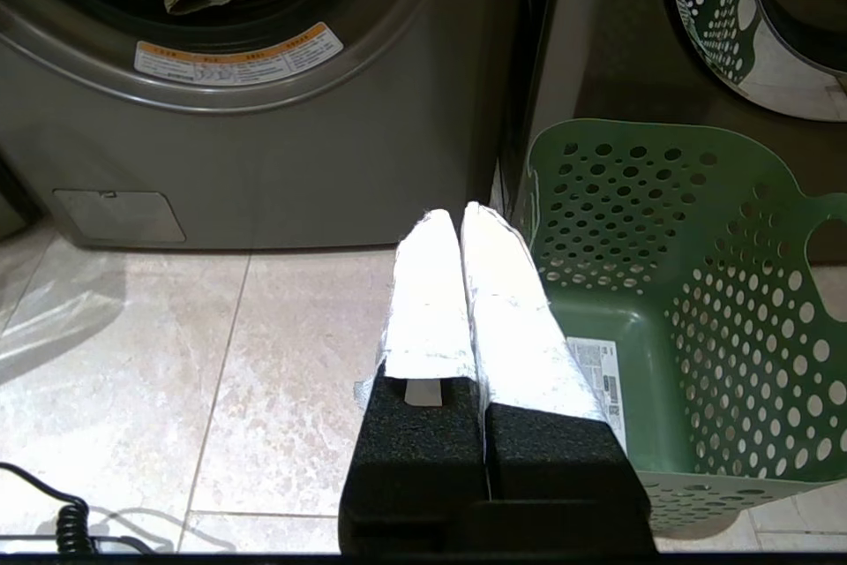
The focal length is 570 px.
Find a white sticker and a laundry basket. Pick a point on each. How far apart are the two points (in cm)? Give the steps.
White sticker: at (242, 69), depth: about 65.8 cm
Laundry basket: at (669, 219), depth: about 71.3 cm
Gap in the image plane: about 54.4 cm
Depth gap = 71.3 - 65.8 = 5.5 cm
Total distance = sqrt(gap in the image plane^2 + depth gap^2) = sqrt(54.4^2 + 5.5^2) = 54.7 cm
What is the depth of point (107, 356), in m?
0.790
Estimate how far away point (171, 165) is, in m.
0.742
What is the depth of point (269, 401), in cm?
75.1
